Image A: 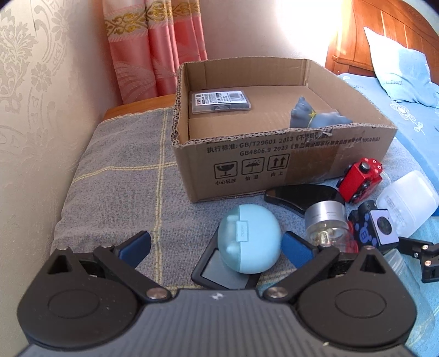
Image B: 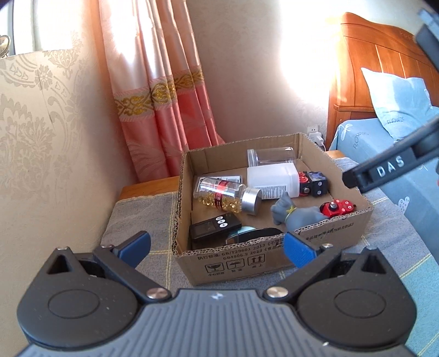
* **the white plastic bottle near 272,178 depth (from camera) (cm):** 31.1
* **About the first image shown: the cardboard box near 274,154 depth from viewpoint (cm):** 16.9
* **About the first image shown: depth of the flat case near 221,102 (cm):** 28.9
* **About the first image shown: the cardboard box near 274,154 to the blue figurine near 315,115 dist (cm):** 9.7
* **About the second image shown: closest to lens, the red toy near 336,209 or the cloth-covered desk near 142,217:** red toy
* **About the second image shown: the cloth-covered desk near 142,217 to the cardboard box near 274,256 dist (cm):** 24.4
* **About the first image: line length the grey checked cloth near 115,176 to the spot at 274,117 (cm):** 22.8
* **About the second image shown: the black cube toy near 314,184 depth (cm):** 30.1
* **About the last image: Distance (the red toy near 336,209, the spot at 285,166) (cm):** 12.6
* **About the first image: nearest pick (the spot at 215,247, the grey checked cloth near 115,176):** spot at 215,247
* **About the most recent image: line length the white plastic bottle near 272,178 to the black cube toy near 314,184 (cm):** 7.1
